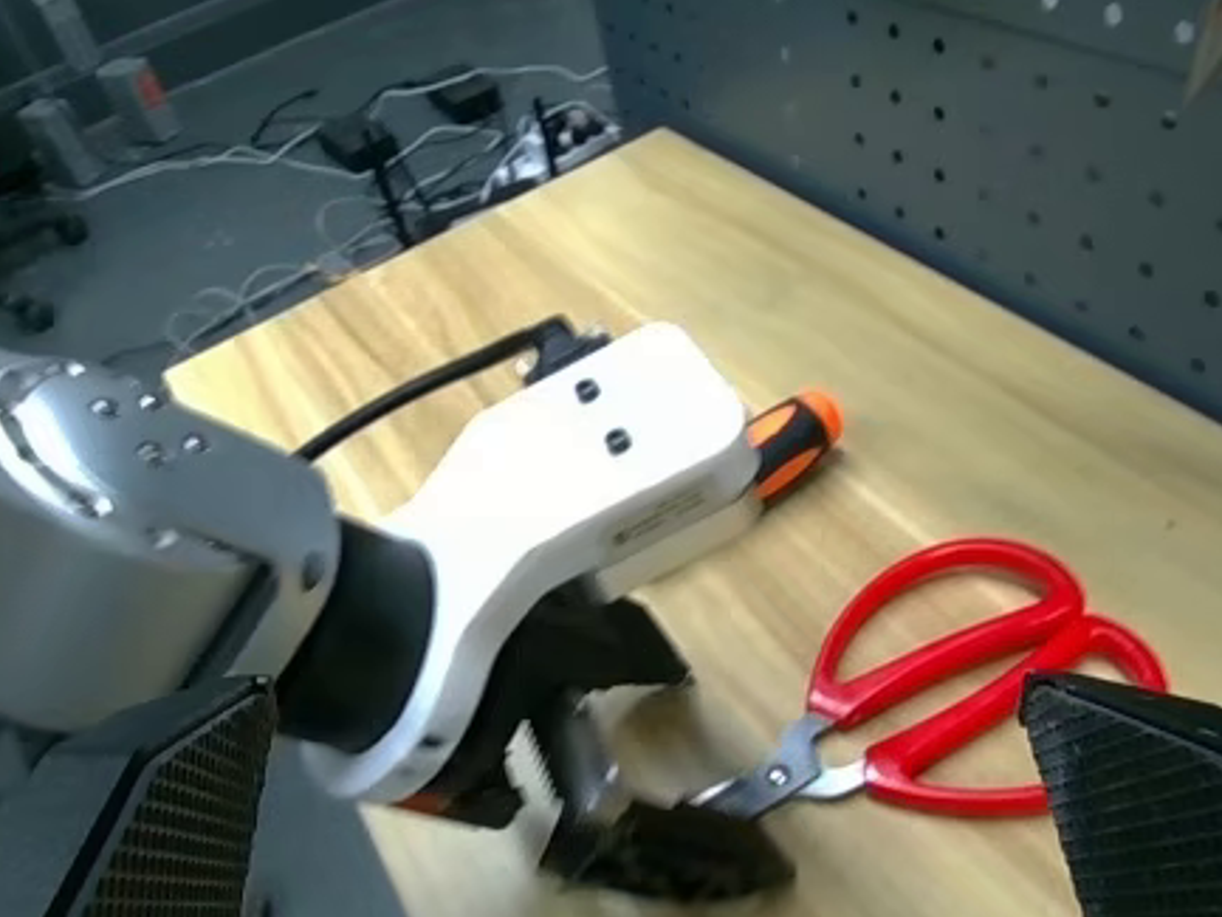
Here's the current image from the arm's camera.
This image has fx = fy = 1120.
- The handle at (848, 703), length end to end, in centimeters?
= 7.7
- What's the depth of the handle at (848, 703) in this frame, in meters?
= 0.308
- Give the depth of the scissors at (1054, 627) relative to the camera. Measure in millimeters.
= 307
